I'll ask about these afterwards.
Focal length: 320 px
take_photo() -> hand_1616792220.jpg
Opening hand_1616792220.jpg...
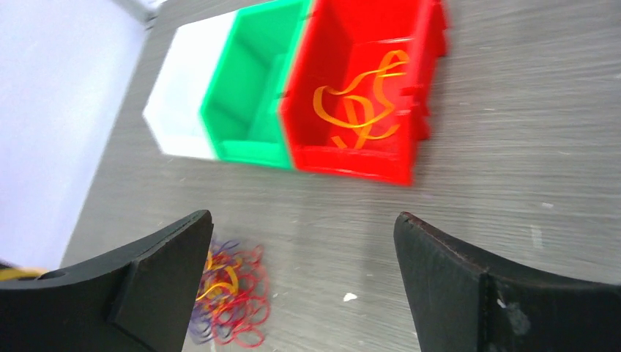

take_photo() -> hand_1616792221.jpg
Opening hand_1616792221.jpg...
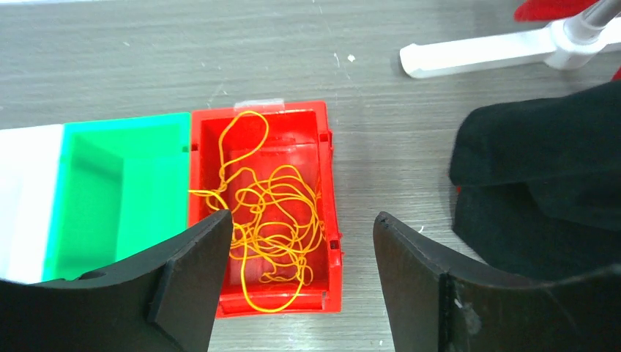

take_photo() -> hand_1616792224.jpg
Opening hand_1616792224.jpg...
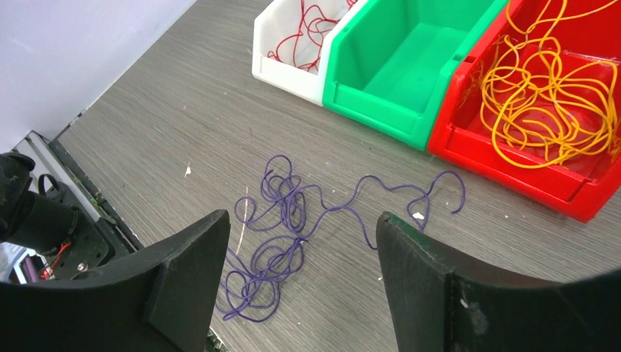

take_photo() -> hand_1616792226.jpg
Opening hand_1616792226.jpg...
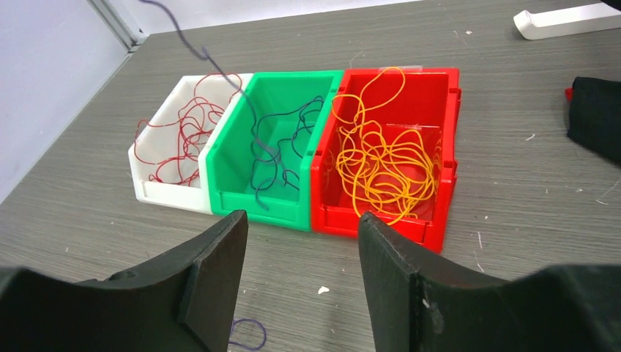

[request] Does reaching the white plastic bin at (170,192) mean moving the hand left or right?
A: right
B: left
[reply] B: left
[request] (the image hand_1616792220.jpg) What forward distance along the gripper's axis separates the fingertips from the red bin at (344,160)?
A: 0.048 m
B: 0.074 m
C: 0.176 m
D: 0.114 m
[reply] D: 0.114 m
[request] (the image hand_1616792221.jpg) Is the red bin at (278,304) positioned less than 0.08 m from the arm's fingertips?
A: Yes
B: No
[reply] B: No
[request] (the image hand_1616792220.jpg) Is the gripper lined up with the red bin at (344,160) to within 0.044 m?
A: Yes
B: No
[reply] B: No
